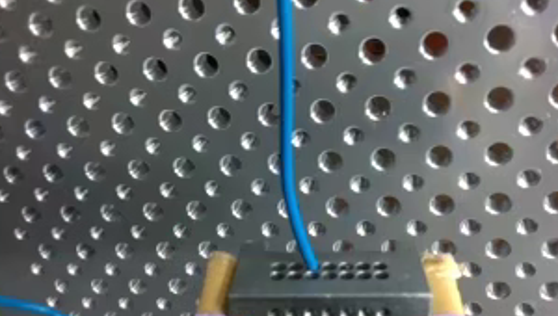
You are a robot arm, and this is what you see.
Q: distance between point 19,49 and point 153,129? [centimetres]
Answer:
Around 5.7cm.
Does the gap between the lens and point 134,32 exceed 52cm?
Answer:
No.
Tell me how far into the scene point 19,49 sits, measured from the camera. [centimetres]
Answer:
Looks like 22.3cm.
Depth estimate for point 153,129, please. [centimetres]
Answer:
22.3cm.
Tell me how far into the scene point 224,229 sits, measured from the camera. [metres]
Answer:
Approximately 0.239m.
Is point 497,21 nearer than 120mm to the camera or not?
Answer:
No.
